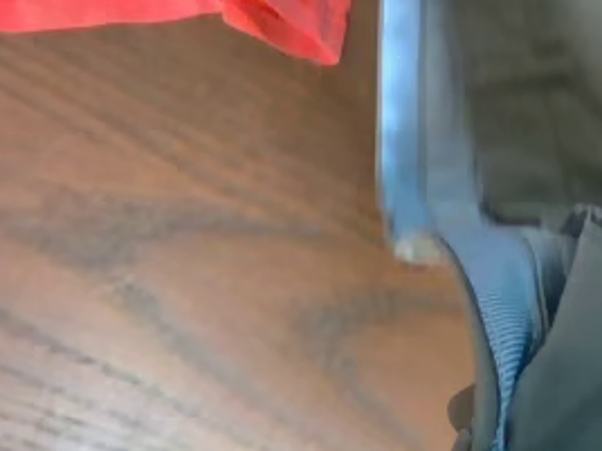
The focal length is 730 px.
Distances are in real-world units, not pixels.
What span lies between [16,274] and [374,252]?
132 mm

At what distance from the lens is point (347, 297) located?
300 millimetres

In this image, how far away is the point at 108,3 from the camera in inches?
11.71

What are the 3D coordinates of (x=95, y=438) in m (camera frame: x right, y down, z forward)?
(-0.074, 0.080, 0.294)

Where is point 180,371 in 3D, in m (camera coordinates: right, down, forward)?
(-0.044, 0.056, 0.296)

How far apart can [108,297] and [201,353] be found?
0.131 ft

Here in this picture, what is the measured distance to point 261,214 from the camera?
0.301m

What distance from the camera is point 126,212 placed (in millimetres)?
300

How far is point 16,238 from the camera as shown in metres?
0.298

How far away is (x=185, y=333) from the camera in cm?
29.7

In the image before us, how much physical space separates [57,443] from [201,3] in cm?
17.3

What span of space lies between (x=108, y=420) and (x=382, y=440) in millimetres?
104

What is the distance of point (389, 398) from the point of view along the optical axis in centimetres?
29.8

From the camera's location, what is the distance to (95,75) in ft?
0.992

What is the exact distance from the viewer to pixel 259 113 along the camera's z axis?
11.95 inches

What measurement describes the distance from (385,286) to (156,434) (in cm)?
10.4

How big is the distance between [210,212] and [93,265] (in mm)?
47

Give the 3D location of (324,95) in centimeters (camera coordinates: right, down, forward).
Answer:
(1.1, -5.3, 30.5)
